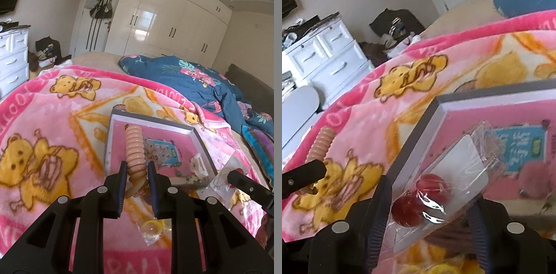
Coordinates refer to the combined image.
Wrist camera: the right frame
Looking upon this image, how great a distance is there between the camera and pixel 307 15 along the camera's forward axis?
1570 millimetres

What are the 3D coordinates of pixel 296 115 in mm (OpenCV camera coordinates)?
(-700, -116, 1200)

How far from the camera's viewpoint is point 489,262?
6.5cm

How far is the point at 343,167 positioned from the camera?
48.2 cm

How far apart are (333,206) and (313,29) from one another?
1.365 m

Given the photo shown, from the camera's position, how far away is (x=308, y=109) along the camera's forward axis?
126.7 cm

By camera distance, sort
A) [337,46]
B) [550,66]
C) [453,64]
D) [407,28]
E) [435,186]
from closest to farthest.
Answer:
[435,186]
[550,66]
[453,64]
[337,46]
[407,28]

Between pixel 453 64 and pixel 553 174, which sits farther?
pixel 453 64

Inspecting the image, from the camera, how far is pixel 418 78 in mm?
640

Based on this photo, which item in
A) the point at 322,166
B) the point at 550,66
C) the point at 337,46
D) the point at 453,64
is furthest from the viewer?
the point at 337,46

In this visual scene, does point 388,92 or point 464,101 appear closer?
point 464,101

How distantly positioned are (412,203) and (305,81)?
143.0cm

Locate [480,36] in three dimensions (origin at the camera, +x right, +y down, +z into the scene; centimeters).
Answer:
(17.7, -28.6, 61.3)

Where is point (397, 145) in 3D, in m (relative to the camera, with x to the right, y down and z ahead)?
(-0.040, 0.016, 0.441)

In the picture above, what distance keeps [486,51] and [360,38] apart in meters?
1.824

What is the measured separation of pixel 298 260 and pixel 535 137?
0.310m

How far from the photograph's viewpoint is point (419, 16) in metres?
2.823

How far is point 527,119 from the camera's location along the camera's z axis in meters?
0.332

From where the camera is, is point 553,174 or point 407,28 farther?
point 407,28

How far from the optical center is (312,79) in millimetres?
1339

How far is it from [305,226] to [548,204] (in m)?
0.400

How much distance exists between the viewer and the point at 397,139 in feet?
1.494

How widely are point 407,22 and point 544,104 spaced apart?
2.091m
